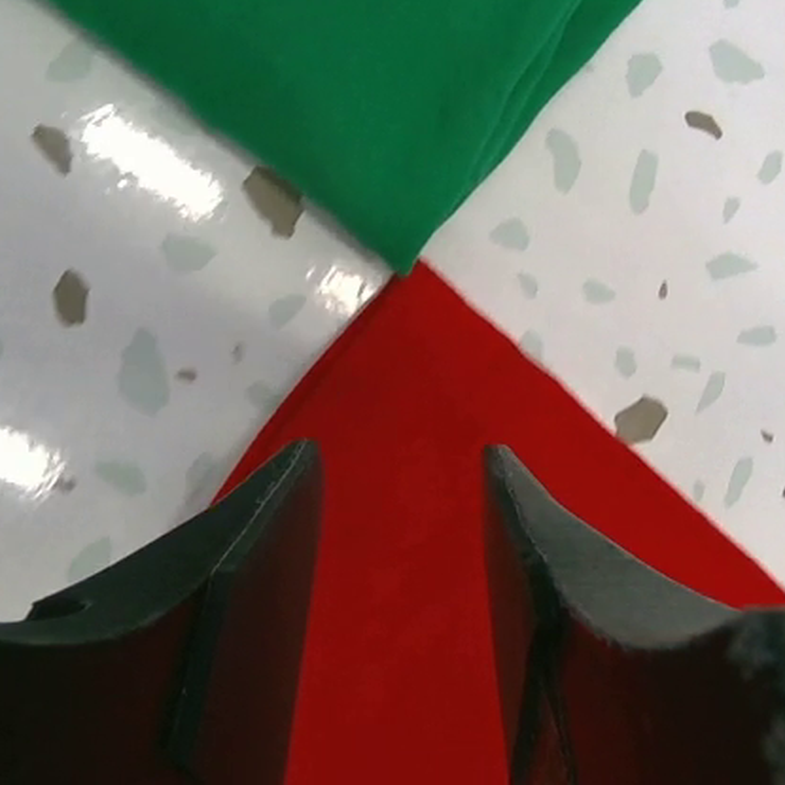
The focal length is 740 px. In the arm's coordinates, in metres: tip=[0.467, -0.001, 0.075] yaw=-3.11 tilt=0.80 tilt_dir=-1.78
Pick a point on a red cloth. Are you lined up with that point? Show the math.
Red cloth: at (420, 386)
Where the gripper would land if it went straight down: (354, 409)
Error right in the image ≈ 0.019 m
Error up in the image ≈ 0.005 m
Image right, in the arm's axes = (cos(yaw), sin(yaw)) = (cos(-3.11), sin(-3.11)) = (-1.000, -0.032)
Image up, in the arm's axes = (-sin(yaw), cos(yaw)) = (0.032, -1.000)
Move = error right × image right + error up × image up = 0.019 × (-1.000, -0.032) + 0.005 × (0.032, -1.000) = (-0.019, -0.006) m
Goal = tip + move = (0.467, -0.001) + (-0.019, -0.006) = (0.448, -0.007) m
Distance to move = √((-0.019)² + (-0.006)²) = 0.01992 m
Lined up (within 0.02 m)? 0.01992 < 0.02, so yes
